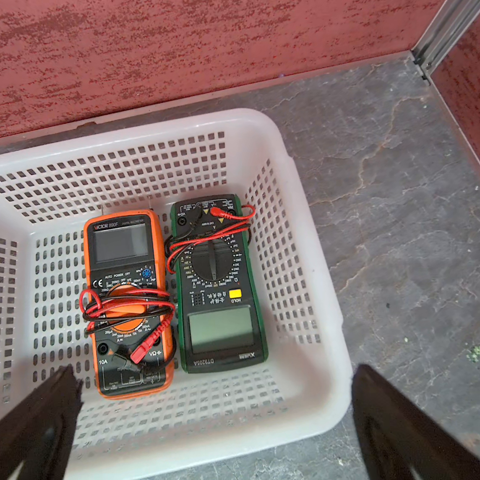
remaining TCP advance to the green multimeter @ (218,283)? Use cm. The green multimeter @ (218,283): 17.6cm.
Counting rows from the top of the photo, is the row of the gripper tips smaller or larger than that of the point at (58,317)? The row number is larger for the gripper tips.
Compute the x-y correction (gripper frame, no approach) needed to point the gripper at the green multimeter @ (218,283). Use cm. Aligning the claw with the green multimeter @ (218,283) in the gripper's own frame takes 0.7cm to the right and 9.6cm down.
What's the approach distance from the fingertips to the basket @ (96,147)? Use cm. Roughly 21.8cm ahead of the tips.
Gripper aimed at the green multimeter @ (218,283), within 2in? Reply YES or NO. NO
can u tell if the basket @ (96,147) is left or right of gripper Left for the basket @ (96,147).
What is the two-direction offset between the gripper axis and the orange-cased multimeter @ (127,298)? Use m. To line the gripper up with the orange-cased multimeter @ (127,298) in its own frame, it should move 0.084m to the left and 0.099m down.
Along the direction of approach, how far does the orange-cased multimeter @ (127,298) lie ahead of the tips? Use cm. The orange-cased multimeter @ (127,298) is 15.6cm ahead.
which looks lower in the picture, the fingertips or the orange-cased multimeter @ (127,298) The fingertips are lower in the picture.
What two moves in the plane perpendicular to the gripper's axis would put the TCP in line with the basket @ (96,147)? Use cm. The in-plane displacement from the gripper axis to the basket @ (96,147) amounts to 11.5cm to the left and 2.6cm up.
